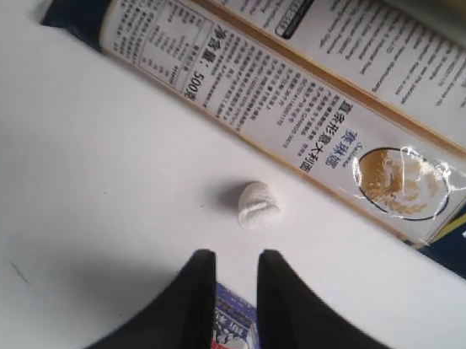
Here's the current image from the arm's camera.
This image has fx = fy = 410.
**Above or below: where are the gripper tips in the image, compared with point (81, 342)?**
above

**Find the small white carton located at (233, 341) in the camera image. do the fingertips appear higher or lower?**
higher

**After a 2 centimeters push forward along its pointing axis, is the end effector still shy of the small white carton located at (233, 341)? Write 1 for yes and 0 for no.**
1

